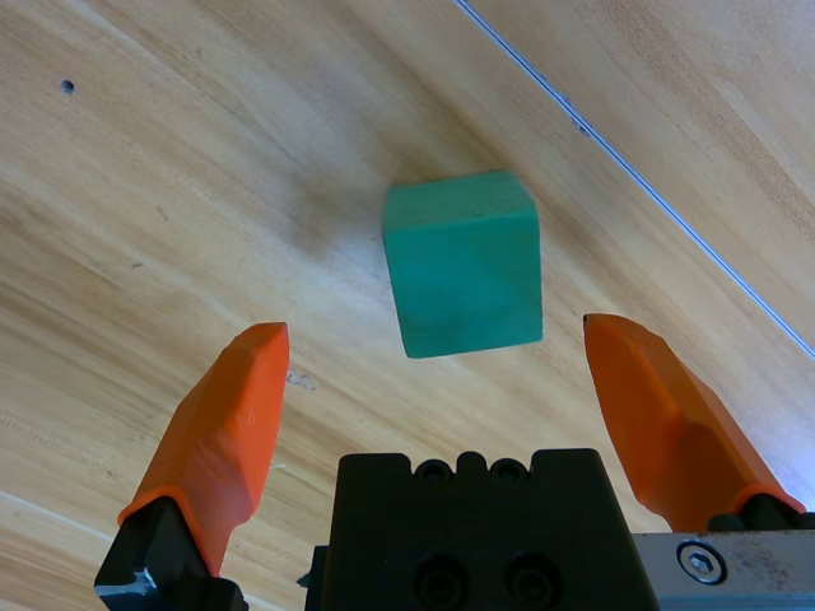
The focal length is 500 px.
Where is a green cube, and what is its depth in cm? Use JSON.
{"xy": [462, 236], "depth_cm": 12.8}
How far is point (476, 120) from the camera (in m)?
0.152
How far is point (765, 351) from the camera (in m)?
0.194
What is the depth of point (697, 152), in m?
0.156
